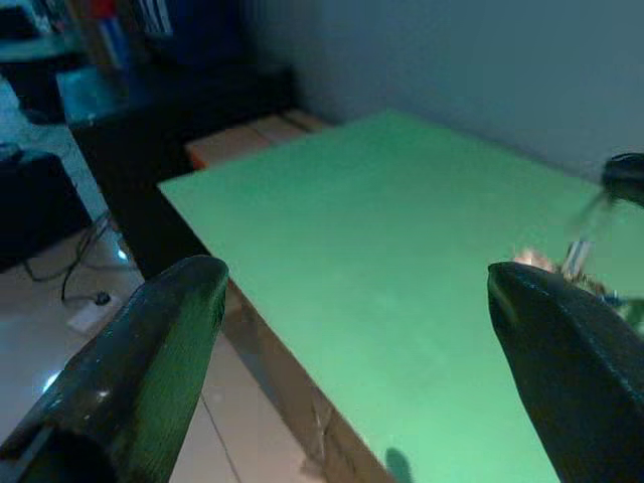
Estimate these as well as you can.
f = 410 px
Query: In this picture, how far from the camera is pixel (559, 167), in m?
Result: roughly 0.54 m
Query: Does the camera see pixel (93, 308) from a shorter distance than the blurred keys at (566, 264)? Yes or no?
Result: no
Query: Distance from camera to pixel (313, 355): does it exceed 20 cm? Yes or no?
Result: yes
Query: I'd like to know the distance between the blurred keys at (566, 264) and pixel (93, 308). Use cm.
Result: roughly 100 cm
